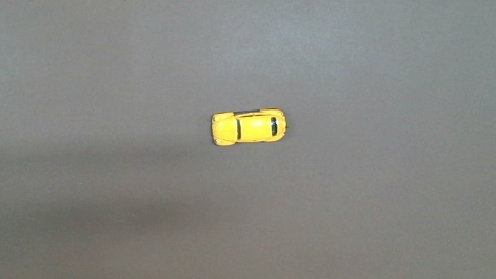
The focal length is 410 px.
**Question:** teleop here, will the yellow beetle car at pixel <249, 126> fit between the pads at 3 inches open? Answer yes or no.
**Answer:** Yes

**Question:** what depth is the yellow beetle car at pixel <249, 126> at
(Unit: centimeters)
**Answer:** It's 56.5 centimeters away.

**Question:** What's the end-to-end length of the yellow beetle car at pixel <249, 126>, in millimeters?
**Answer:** It's 107 millimeters long.

